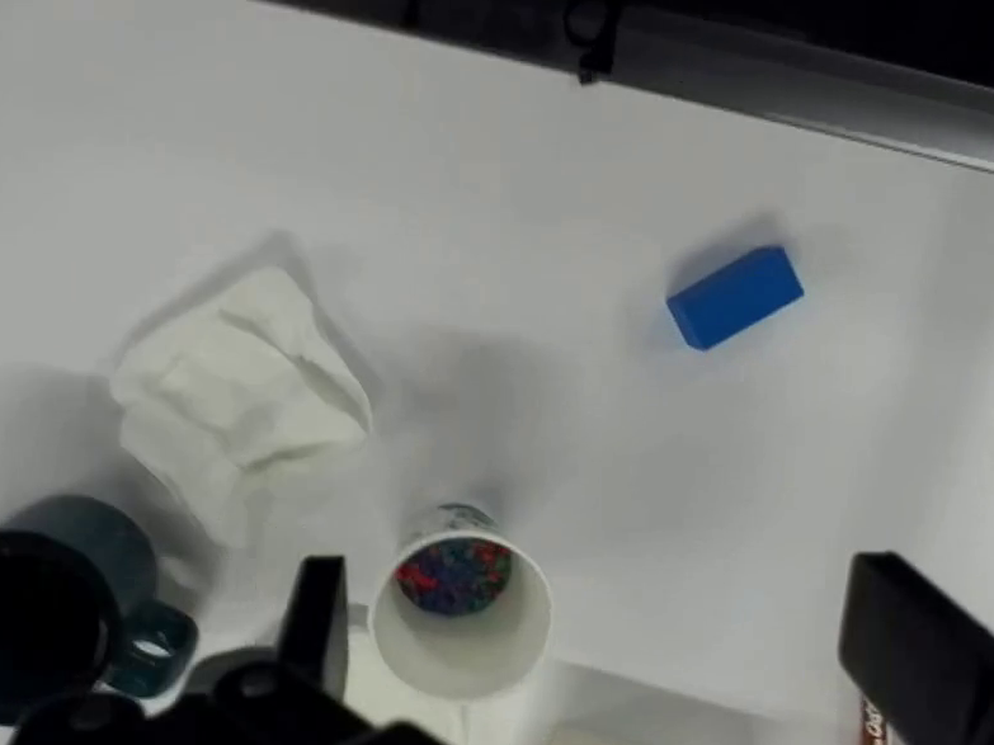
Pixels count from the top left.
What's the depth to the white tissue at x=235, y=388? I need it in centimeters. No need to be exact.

53 cm

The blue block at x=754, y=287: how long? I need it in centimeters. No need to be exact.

7 cm

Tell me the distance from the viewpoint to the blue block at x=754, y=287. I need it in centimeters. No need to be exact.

50 cm

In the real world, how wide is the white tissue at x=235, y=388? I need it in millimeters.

127 mm

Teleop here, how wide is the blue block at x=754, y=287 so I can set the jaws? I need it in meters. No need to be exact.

0.03 m

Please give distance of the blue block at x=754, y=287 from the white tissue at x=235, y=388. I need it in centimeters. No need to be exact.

29 cm

